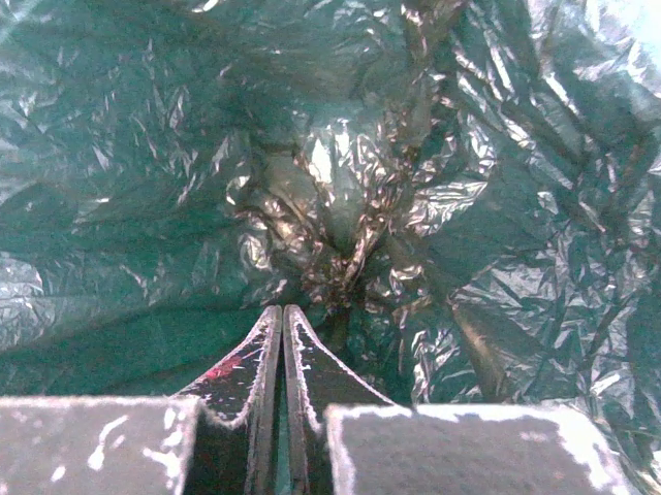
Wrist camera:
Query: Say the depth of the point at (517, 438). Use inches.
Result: Its depth is about 1.3 in.
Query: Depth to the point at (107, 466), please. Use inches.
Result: The depth is 1.1 in.
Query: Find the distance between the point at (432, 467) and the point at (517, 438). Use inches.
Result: Roughly 0.3 in.
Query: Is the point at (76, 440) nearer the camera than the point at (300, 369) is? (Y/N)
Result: Y
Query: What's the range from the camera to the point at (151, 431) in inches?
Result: The camera is 1.2 in from the point at (151, 431).
